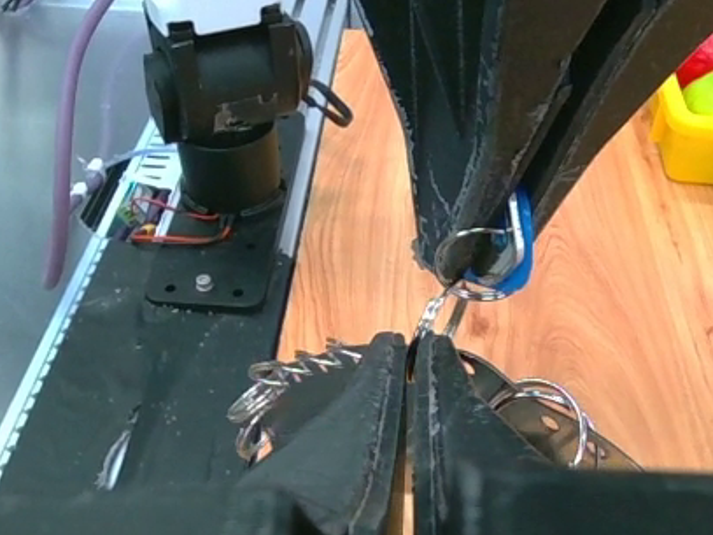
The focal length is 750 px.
Q: I'd like the distance from the camera to pixel (314, 141).
A: Roughly 0.569 metres.
Q: how far away is pixel (176, 90) from pixel (557, 30)
A: Somewhere around 0.338 metres.
Q: In terms of depth, which comes first from the camera: pixel (176, 90) or pixel (557, 30)?
A: It's pixel (557, 30).
Q: Now determine: pixel (46, 481) or pixel (598, 74), which is farther from the camera?
A: Pixel (46, 481) sits farther back.
